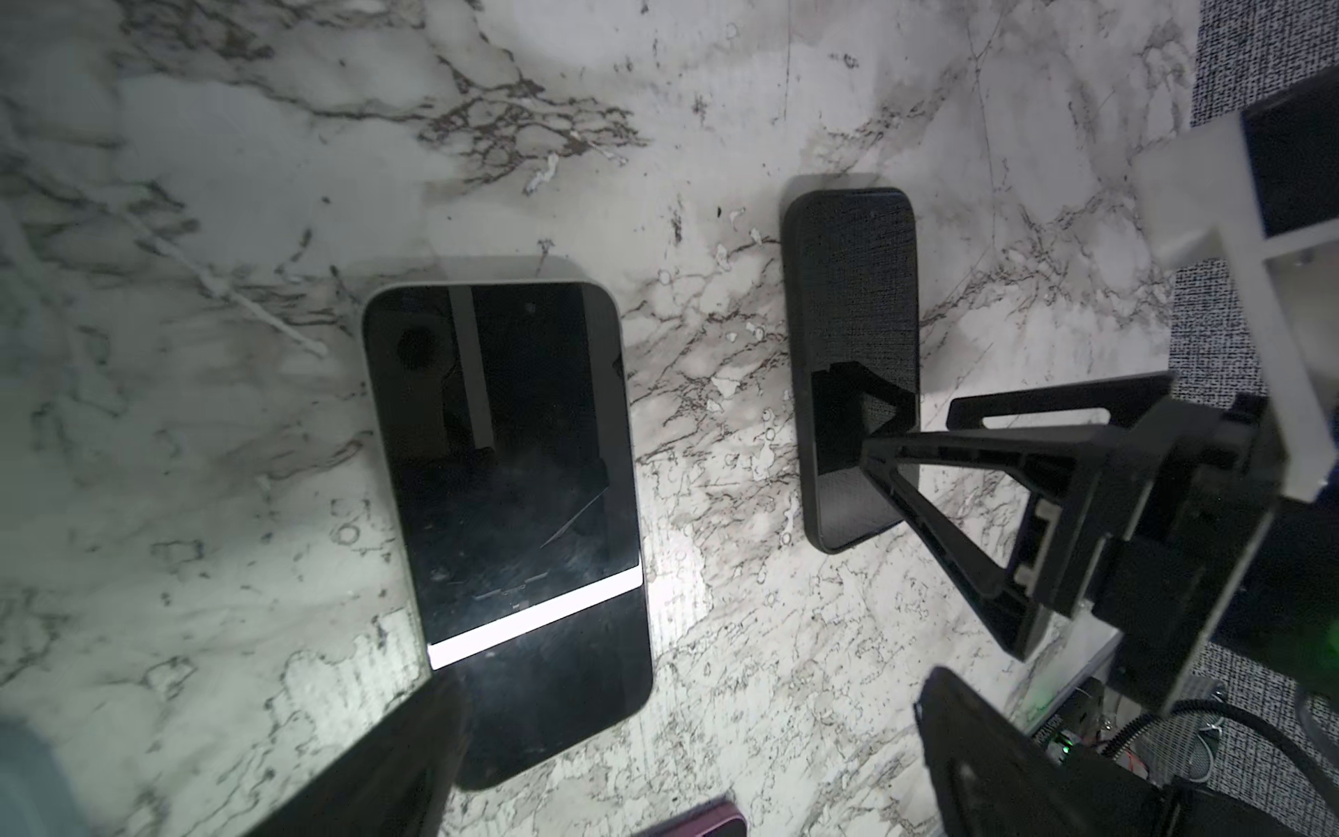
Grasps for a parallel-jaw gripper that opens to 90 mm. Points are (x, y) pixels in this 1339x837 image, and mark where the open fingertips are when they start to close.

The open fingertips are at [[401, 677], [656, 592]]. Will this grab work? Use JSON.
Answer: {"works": true}

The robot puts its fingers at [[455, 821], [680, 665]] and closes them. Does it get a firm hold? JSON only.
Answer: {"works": false, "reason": "slips"}

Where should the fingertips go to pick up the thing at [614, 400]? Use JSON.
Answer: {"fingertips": [[367, 578], [653, 497]]}

